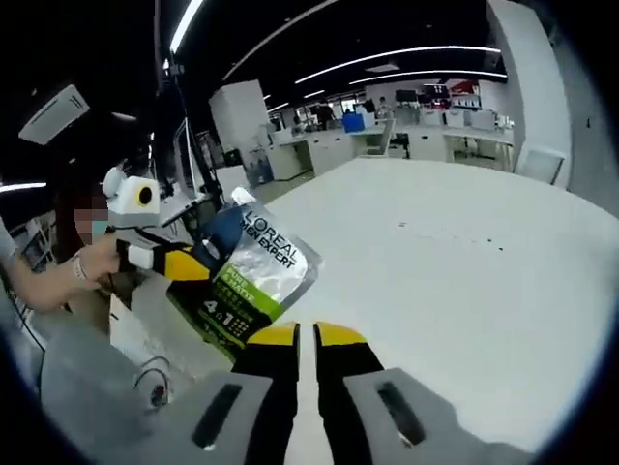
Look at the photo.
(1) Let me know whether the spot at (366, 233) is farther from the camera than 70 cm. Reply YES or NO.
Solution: NO
